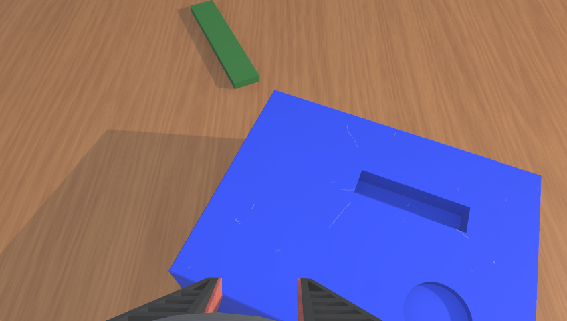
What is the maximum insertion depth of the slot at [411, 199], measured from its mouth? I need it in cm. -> 1 cm
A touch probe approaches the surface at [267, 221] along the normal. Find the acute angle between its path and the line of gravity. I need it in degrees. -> 0 degrees
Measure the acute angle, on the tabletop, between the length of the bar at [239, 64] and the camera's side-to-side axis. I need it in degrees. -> 64 degrees
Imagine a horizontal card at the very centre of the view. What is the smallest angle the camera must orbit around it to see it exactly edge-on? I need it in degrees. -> 57 degrees
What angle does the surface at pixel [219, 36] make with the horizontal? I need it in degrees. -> 0 degrees
